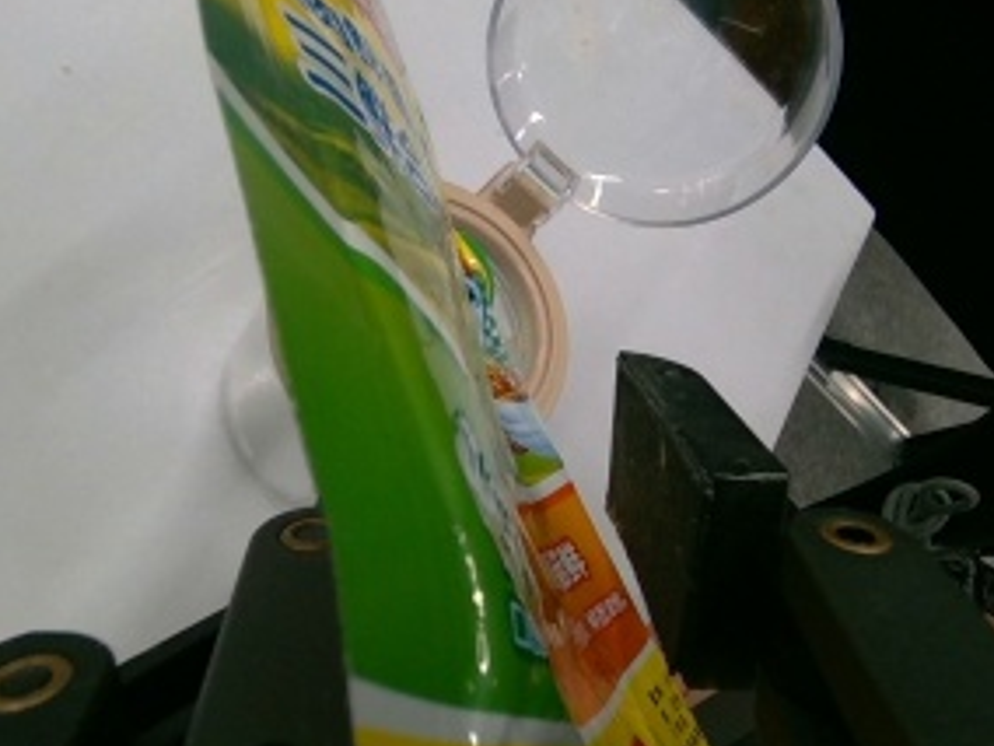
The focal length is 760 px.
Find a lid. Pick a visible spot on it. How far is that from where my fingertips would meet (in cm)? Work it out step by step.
Where the fingertips would meet: at (526, 420), depth ≈ 11.2 cm
Lid: at (663, 92), depth ≈ 18.2 cm
Ahead = object depth - fingertip depth = 18.2 - 11.2 = 7.0 cm
Right of the fingertips ≈ 3.9 cm
Down from the fingertips ≈ -7.8 cm
Straight-line distance = √(ahead² + right² + down²) = √(7.0² + 3.9² + (-7.8)²) = 11.2 cm
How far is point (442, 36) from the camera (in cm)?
34.0
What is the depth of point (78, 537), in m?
0.23
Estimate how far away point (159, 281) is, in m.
0.26
